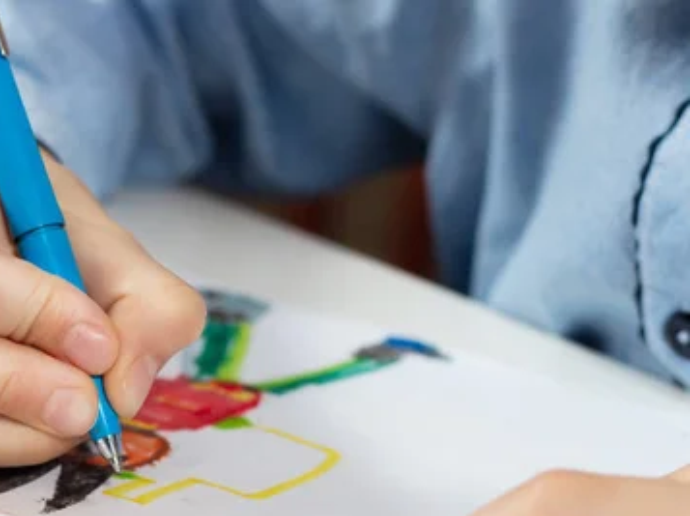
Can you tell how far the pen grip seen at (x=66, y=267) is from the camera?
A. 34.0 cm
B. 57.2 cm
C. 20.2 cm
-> A.
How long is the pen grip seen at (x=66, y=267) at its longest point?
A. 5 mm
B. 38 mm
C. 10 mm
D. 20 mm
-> B.
